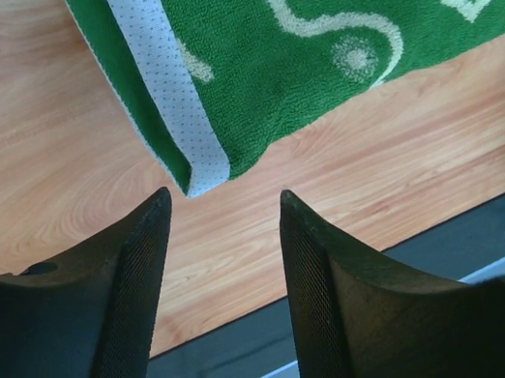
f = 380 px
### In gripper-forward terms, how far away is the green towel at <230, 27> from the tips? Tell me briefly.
5.3 cm or so.

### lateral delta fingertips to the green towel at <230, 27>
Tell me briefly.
0.2 cm to the right, more or less.

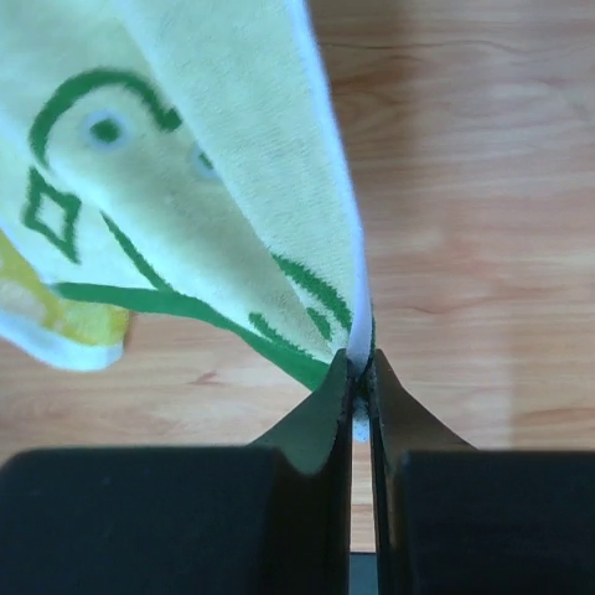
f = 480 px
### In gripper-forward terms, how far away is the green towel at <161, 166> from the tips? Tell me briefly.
11.5 cm or so.

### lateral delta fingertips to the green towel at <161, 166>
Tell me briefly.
9.8 cm to the left, more or less.

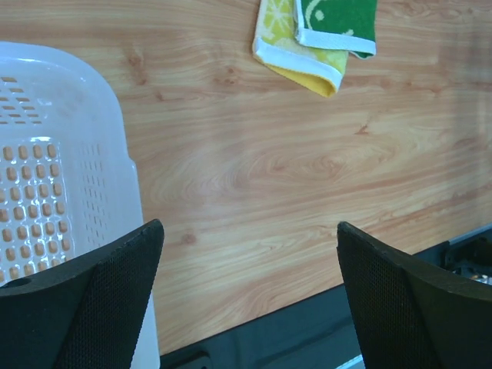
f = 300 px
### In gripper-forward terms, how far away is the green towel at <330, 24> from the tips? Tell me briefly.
27.6 cm or so.

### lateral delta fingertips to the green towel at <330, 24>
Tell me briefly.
9.0 cm to the right, more or less.

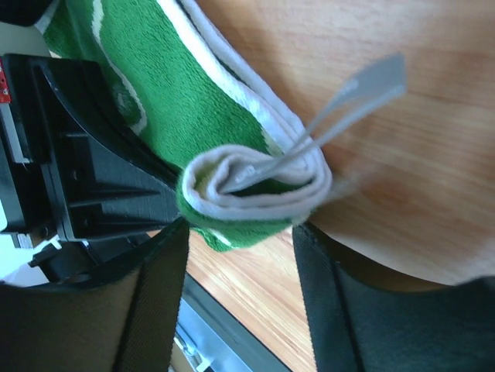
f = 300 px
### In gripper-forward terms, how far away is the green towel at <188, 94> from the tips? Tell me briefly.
3.8 cm or so.

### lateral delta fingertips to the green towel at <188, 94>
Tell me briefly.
2.4 cm to the left, more or less.

